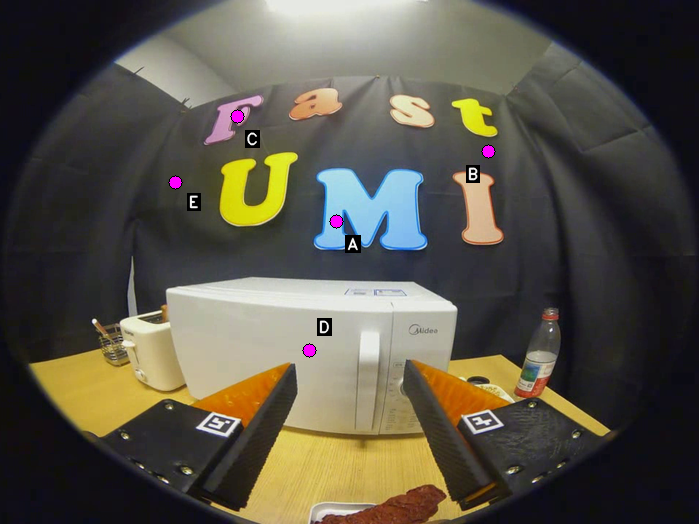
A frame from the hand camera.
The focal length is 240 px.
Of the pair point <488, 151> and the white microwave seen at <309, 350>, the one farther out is point <488, 151>.
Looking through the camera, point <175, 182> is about 787 millimetres away.
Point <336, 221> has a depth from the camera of 723 millimetres.
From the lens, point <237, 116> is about 828 millimetres away.
